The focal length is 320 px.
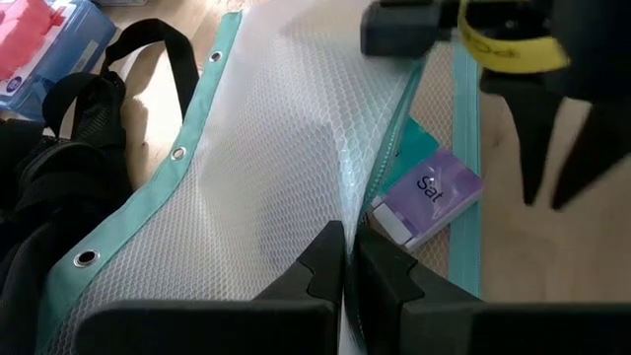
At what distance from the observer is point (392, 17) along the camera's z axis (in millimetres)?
135

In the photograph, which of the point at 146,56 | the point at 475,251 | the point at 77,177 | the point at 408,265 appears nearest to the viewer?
the point at 408,265

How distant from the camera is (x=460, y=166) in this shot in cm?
19.2

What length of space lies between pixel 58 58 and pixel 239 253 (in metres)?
0.340

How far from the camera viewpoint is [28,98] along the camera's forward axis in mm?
350

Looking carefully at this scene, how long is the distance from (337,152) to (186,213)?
151 mm

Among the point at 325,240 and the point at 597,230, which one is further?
the point at 597,230

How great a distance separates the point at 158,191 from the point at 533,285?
264 mm

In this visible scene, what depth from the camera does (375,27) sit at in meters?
0.138

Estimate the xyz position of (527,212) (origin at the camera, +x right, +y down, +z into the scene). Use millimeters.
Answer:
(122, 19, 184)

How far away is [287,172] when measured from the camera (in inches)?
7.40

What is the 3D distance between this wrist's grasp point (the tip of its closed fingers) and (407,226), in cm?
9.1

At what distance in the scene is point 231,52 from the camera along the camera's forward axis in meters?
0.297

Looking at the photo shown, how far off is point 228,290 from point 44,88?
0.340 meters

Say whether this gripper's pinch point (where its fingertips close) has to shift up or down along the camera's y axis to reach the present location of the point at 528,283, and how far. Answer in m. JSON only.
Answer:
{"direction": "down", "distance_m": 0.037}

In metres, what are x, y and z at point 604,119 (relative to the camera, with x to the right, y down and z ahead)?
(0.122, -0.026, 0.134)

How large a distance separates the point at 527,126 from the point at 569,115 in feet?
0.269

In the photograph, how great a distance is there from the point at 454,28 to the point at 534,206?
0.118 metres

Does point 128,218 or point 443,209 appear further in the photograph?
point 128,218

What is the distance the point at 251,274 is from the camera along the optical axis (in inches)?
7.91

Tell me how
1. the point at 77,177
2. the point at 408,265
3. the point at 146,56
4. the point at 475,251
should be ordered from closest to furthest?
the point at 408,265
the point at 475,251
the point at 77,177
the point at 146,56

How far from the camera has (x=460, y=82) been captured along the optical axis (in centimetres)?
22.7

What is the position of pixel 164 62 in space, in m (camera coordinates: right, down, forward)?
(-0.170, -0.130, 0.350)

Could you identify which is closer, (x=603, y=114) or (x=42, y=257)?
(x=603, y=114)

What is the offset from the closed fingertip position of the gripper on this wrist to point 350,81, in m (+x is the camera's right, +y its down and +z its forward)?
(0.006, -0.069, 0.053)

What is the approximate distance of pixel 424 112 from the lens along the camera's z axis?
8.93 inches

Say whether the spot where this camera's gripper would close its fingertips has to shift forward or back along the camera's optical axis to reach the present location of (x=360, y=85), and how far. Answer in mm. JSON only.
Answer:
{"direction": "forward", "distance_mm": 46}
